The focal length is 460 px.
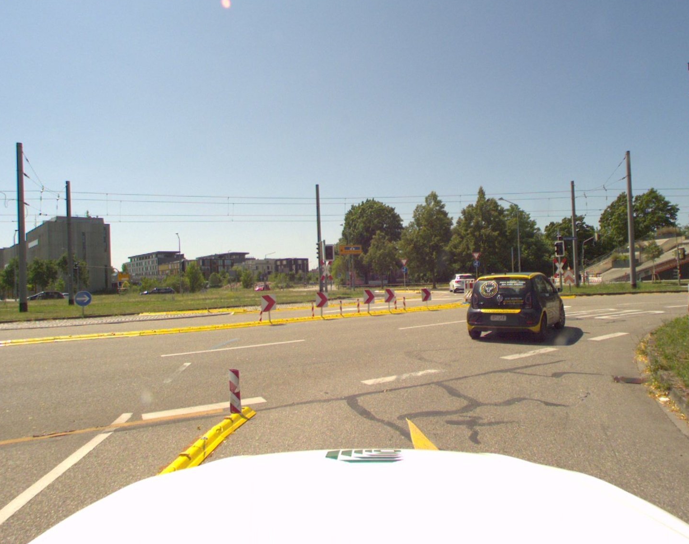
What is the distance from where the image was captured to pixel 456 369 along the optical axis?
24.1 ft

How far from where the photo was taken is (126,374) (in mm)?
7718

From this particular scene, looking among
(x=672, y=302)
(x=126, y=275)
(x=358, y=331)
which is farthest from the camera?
(x=126, y=275)

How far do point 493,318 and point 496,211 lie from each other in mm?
48961

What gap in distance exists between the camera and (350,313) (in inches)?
668

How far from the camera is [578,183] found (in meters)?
36.6

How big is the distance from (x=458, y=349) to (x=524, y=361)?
1516 millimetres

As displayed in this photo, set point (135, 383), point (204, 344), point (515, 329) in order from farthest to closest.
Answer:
point (204, 344)
point (515, 329)
point (135, 383)

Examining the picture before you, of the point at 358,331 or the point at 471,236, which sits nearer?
the point at 358,331

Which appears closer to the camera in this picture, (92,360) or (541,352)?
(541,352)

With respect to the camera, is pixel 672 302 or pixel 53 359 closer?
pixel 53 359

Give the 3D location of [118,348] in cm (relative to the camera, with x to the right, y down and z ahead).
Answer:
(-516, 173, 1074)

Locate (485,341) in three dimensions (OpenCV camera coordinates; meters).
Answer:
(3.04, 1.49, 9.88)

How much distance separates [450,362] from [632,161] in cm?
2747

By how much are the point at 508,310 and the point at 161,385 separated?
654 centimetres

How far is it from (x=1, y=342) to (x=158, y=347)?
528 cm

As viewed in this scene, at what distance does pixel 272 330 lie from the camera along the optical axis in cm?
1287

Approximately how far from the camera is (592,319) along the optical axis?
1389 centimetres

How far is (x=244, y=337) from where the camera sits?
1181 cm

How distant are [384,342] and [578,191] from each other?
32885mm

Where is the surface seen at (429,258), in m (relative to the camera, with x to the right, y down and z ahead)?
(11.28, -1.68, 60.56)

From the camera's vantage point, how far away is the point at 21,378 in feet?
25.2

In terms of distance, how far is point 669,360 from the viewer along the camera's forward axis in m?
6.54
